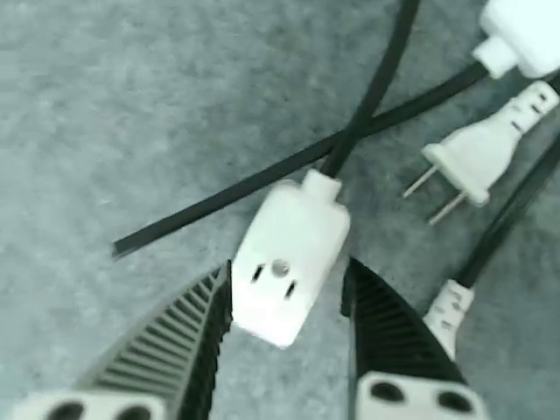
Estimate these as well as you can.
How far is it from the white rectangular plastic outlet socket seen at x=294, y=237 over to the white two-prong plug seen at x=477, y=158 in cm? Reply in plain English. Taking depth into account, the white rectangular plastic outlet socket and the white two-prong plug are 7.3 centimetres apart.
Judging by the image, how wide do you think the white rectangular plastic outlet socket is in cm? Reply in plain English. A grasp on the white rectangular plastic outlet socket requires a jaw opening of about 3.3 centimetres.
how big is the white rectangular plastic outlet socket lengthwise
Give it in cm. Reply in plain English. The estimated length of the white rectangular plastic outlet socket is 6.4 centimetres.
